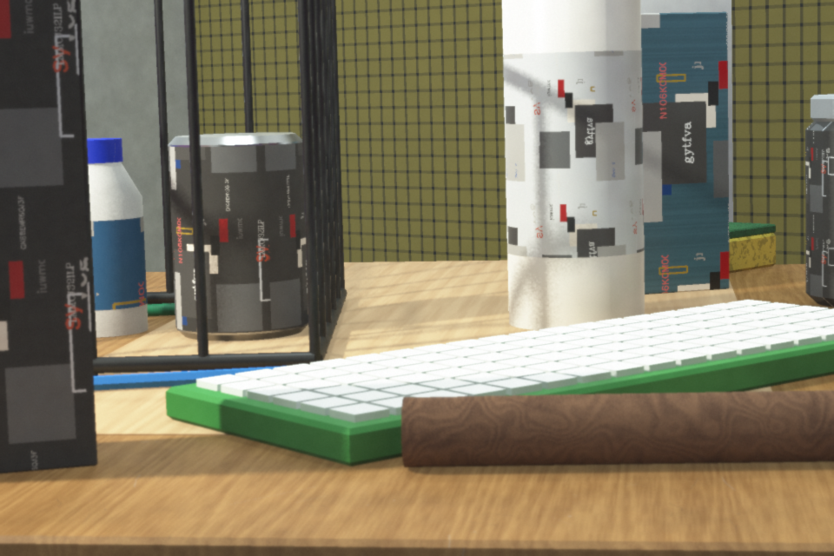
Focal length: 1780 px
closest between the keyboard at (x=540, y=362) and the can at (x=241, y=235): The keyboard.
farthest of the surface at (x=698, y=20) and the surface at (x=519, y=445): The surface at (x=698, y=20).
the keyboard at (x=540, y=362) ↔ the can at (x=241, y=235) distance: 9.9 in.
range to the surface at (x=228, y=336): 37.8 in.
